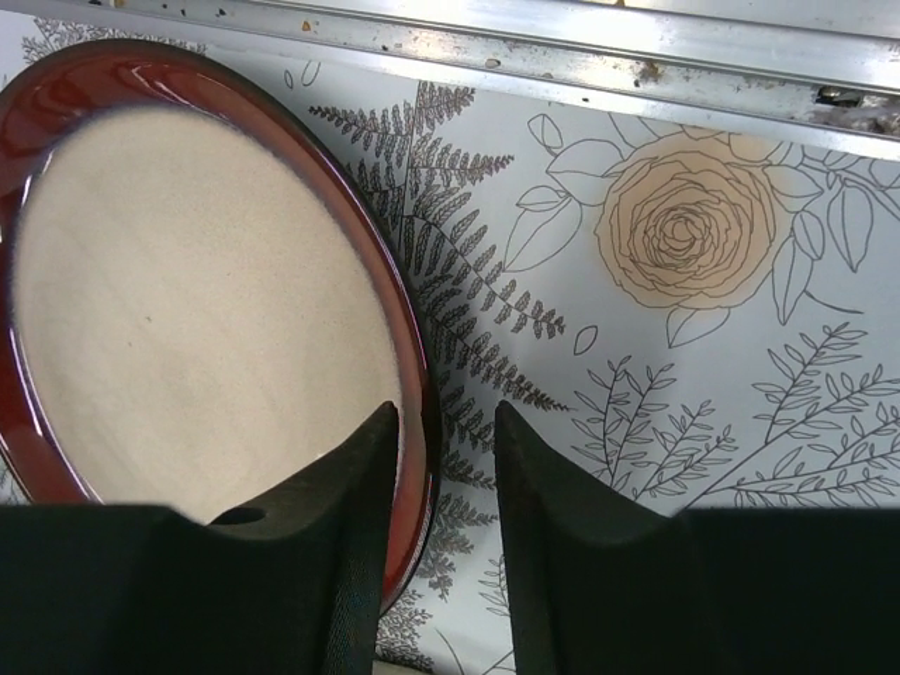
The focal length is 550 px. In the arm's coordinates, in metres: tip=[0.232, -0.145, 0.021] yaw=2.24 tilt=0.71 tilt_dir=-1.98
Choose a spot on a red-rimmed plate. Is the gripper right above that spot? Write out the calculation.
Red-rimmed plate: at (92, 78)
Where the gripper would land: (463, 398)
Gap right in the picture ~ -0.112 m
Gap up in the picture ~ 0.092 m
Picture right, in the arm's axes = (cos(yaw), sin(yaw)) = (cos(2.24), sin(2.24)) = (-0.620, 0.784)
Picture up, in the arm's axes = (-sin(yaw), cos(yaw)) = (-0.784, -0.620)
Move = gap right * picture right + gap up * picture up = -0.112 * (-0.620, 0.784) + 0.092 * (-0.784, -0.620) = (-0.003, -0.145) m
Goal = tip + move = (0.232, -0.145) + (-0.003, -0.145) = (0.229, -0.290) m
Length of the move = sqrt((-0.003)**2 + (-0.145)**2) = 0.145 m
Lined up (within 0.02 m)? 0.145 >= 0.02, so no
